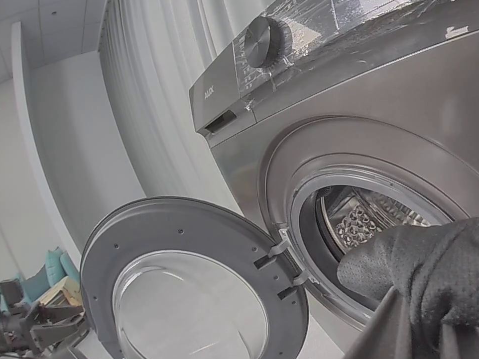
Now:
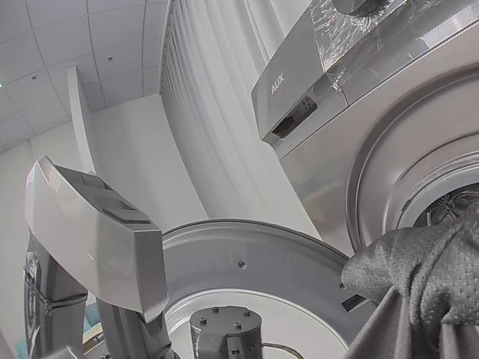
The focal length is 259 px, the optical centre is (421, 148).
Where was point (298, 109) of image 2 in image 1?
[223, 116]
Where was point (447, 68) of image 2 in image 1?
[312, 113]
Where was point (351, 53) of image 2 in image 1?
[257, 90]
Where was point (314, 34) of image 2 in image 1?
[234, 66]
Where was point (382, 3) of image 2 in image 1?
[276, 60]
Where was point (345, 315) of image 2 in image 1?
[256, 272]
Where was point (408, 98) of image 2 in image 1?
[292, 126]
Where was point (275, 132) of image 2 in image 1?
[207, 128]
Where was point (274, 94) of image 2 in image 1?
[207, 100]
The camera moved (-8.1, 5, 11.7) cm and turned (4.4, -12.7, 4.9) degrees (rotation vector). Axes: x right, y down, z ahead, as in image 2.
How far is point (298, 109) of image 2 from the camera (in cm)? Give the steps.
In image 1: (223, 116)
Lens distortion: too large to triangulate
Estimated depth ≈ 29.7 cm
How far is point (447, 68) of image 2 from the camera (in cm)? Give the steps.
In image 1: (312, 113)
Lens distortion: too large to triangulate
Estimated depth ≈ 18.9 cm
